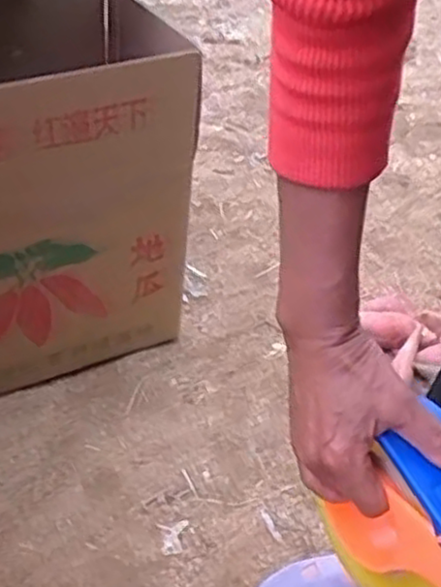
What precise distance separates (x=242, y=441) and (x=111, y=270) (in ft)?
0.984

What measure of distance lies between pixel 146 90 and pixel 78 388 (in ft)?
1.496

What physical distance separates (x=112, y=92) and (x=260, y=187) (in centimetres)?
73.8

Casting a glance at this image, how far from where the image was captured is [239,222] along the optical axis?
143.7 centimetres

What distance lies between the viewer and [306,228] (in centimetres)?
44.6

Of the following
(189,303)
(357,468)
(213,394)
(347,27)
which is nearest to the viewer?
(347,27)

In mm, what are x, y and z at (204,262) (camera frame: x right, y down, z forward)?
(-31, -53, 1328)

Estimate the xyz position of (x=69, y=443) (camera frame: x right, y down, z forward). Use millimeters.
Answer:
(-208, 206, 989)

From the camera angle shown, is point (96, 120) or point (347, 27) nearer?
point (347, 27)

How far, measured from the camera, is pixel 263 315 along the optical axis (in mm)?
1250

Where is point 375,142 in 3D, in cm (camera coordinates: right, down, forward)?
(8.4, -8.2, 42.0)

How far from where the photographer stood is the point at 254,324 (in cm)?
123.3

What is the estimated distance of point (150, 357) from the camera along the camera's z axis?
1.141 metres

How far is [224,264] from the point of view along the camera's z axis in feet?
4.375

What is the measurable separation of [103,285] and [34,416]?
21.3cm

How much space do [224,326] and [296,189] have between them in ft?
2.600

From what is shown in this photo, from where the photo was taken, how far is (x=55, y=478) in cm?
94.1

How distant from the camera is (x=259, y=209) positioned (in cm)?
147.0

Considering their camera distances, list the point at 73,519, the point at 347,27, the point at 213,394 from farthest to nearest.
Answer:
the point at 213,394, the point at 73,519, the point at 347,27

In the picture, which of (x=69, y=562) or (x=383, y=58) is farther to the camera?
(x=69, y=562)

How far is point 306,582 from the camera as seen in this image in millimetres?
838

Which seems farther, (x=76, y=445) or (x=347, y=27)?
(x=76, y=445)

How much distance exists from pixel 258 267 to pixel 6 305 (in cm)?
52.1
